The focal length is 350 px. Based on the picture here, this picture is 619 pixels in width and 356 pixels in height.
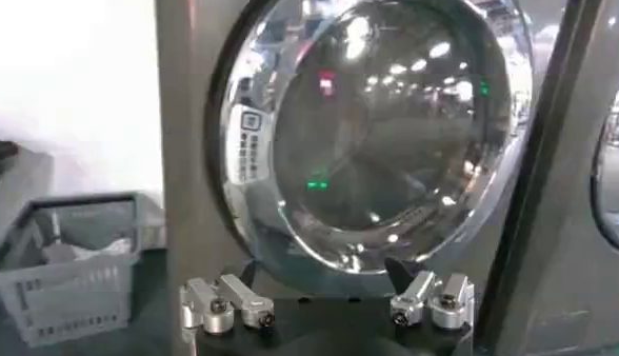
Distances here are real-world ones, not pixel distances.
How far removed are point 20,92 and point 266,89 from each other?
0.970 meters

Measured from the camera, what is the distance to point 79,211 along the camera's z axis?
3.534 ft

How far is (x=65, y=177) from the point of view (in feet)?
3.598

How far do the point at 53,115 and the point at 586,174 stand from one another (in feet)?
4.603

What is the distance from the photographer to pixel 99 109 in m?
1.066

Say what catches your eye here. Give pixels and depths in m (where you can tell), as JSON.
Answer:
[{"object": "grey basket", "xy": [67, 258]}, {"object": "dryer door", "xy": [376, 126], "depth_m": 0.609}]

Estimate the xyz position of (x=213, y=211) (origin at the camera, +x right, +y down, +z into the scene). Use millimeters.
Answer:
(-142, 49, 511)

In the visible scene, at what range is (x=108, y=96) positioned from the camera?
1.064m

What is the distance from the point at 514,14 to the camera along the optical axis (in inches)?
22.17

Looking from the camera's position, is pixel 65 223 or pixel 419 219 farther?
pixel 65 223

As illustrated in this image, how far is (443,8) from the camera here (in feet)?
1.752

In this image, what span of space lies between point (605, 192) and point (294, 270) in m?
0.715

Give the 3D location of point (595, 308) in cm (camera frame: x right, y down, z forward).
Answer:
(74.9, 34.1, 89.5)

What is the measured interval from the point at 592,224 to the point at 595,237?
4.1 centimetres

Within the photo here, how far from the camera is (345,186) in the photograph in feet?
2.069

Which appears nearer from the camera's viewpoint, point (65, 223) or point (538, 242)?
point (538, 242)

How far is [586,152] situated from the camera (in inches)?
28.42

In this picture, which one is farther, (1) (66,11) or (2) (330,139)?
(1) (66,11)
